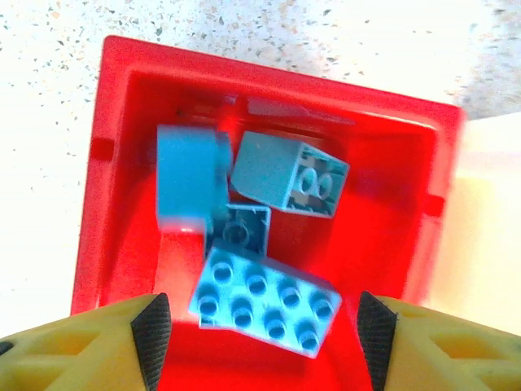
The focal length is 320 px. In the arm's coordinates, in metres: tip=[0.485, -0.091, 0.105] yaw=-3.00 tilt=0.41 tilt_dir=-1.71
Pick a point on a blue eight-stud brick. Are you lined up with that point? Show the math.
Blue eight-stud brick: pixel (264, 304)
Where the gripper would land: (253, 265)
Offset right in the picture ~ 0.006 m
Offset up in the picture ~ -0.017 m
Picture right, in the arm's axes = (cos(yaw), sin(yaw)) = (cos(-3.00), sin(-3.00)) = (-0.990, -0.141)
Picture up, in the arm's axes = (-sin(yaw), cos(yaw)) = (0.141, -0.990)
Move = offset right * picture right + offset up * picture up = 0.006 * (-0.990, -0.141) + (-0.017) * (0.141, -0.990) = (-0.008, 0.016) m
New position = tip + move = (0.485, -0.091) + (-0.008, 0.016) = (0.477, -0.075) m
Distance to move = sqrt((-0.008)**2 + 0.016**2) = 0.018 m
Lined up (within 0.02 m)? 0.018 < 0.02, so yes
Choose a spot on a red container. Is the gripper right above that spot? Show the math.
Red container: pixel (123, 163)
Where the gripper would land: (253, 265)
Offset right in the picture ~ -0.044 m
Offset up in the picture ~ 0.044 m
Picture right, in the arm's axes = (cos(yaw), sin(yaw)) = (cos(-3.00), sin(-3.00)) = (-0.990, -0.141)
Picture up, in the arm's axes = (-sin(yaw), cos(yaw)) = (0.141, -0.990)
Move = offset right * picture right + offset up * picture up = -0.044 * (-0.990, -0.141) + 0.044 * (0.141, -0.990) = (0.050, -0.037) m
New position = tip + move = (0.485, -0.091) + (0.050, -0.037) = (0.535, -0.128) m
Distance to move = sqrt(0.050**2 + (-0.037)**2) = 0.062 m
Lined up (within 0.02 m)? 0.062 >= 0.02, so no
